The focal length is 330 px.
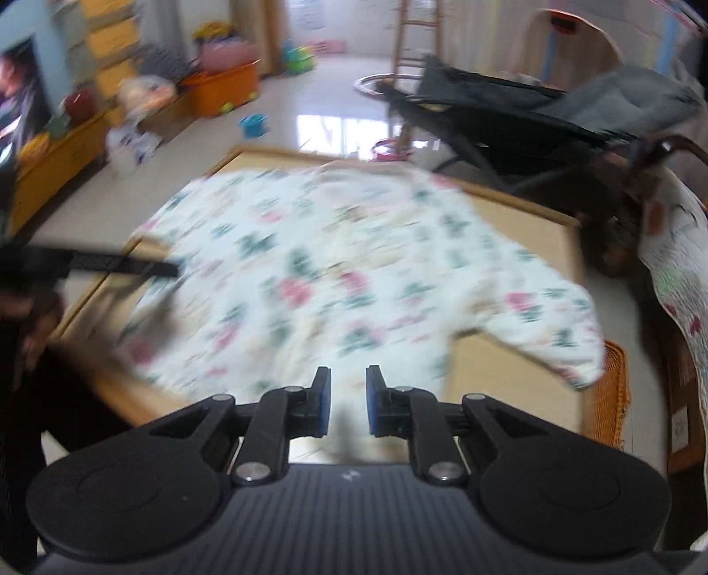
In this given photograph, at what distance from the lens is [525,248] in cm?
29.7

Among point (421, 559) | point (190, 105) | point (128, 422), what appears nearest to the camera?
point (421, 559)

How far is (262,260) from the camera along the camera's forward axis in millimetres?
278

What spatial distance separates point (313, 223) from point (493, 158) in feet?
1.817

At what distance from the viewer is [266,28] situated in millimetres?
2076

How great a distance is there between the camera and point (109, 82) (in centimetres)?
125.2

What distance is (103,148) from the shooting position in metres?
1.411

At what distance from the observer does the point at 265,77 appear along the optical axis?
2.387m

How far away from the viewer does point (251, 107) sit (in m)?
1.877

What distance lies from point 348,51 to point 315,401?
4.337m

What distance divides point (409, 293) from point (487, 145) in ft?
1.902

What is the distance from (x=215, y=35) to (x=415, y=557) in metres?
2.927

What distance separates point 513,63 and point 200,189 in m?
1.397

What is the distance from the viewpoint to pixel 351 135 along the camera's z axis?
4.954 ft

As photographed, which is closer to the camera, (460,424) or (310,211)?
(460,424)

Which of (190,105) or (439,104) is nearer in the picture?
(439,104)

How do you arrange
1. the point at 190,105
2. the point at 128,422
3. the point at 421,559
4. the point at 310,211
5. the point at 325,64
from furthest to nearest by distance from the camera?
the point at 325,64
the point at 190,105
the point at 310,211
the point at 128,422
the point at 421,559

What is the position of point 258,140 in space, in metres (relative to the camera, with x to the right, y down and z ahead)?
(-0.462, -0.795, 1.496)

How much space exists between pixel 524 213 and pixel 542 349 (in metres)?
0.198

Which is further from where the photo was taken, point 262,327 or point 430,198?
point 430,198

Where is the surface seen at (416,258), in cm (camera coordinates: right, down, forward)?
(5.5, -3.2, 26.5)

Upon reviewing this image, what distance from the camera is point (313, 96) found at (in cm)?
197.5

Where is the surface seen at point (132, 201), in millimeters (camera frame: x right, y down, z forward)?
(-990, -438, 1223)
